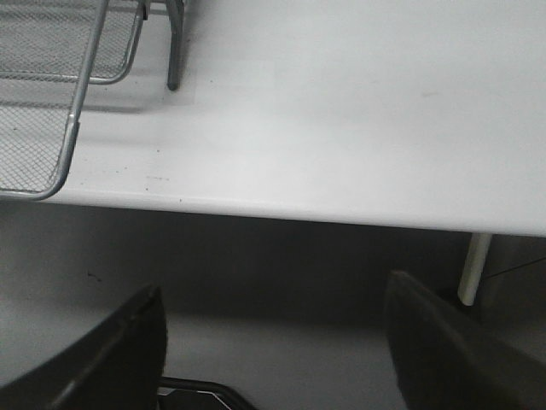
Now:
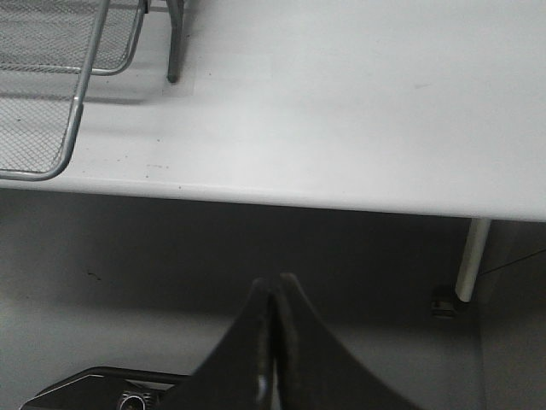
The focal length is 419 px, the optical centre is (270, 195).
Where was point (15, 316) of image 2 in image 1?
[15, 317]
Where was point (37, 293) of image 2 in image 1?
[37, 293]
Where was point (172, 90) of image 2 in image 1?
[173, 98]
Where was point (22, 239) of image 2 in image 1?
[22, 239]
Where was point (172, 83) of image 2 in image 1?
[172, 90]
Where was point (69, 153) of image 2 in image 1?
[65, 172]
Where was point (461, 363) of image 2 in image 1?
hidden
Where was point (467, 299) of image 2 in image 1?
[470, 303]
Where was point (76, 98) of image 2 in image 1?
[72, 115]
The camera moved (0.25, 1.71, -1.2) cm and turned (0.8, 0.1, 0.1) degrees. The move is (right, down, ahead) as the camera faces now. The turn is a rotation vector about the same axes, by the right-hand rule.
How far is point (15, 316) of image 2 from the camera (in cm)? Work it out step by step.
Match in image 1: (15, 317)
Lens distortion: small
With the camera's turn undone = (15, 317) rotated by (-0.8, -0.1, -0.1) degrees = (13, 324)
Shift in y = 324 − 316 = 8 px, too small to triangulate
Depth ≈ 109.0 cm
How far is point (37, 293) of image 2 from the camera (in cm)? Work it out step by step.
Match in image 1: (37, 293)
Lens distortion: small
With the camera's turn undone = (37, 293) rotated by (-0.8, -0.1, -0.1) degrees = (35, 300)
Shift in y = 300 − 293 = 7 px, too small to triangulate
Depth ≈ 110.9 cm
